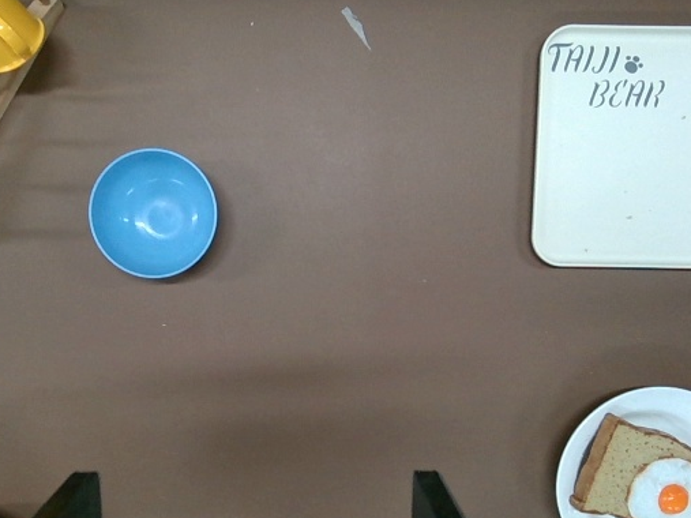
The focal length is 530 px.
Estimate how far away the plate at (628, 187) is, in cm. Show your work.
Real size: about 26.5 cm
Opposite edges: (627, 266), (630, 26)
Size in pixels = sqrt((630 - 627)^2 + (266 - 26)^2) = 240 px
Distance from the camera = focal length * real size / size in pixels = 530 * 26.5 / 240 = 58.5 cm
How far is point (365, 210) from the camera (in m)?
0.596
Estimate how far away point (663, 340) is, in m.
0.603
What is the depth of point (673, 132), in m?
0.585
